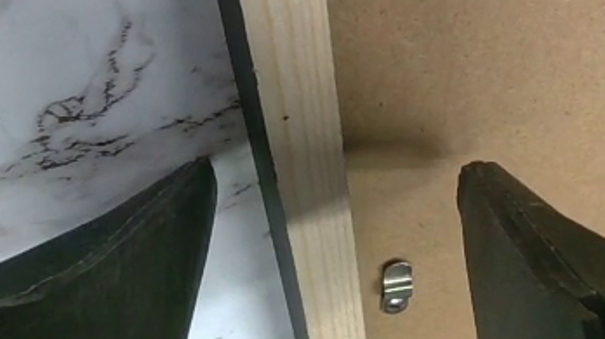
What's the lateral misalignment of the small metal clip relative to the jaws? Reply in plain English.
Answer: 0.5 inches right, roughly.
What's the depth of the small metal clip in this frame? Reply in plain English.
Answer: The depth is 7.2 inches.
